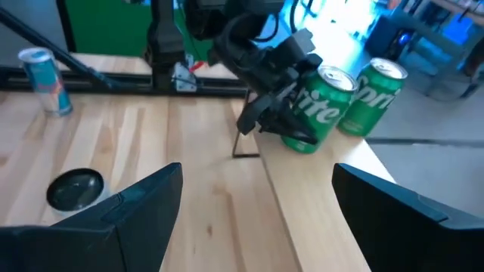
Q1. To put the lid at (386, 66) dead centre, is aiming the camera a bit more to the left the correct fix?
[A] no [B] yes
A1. [A] no

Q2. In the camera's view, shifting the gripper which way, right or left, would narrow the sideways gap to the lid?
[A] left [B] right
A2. [B] right

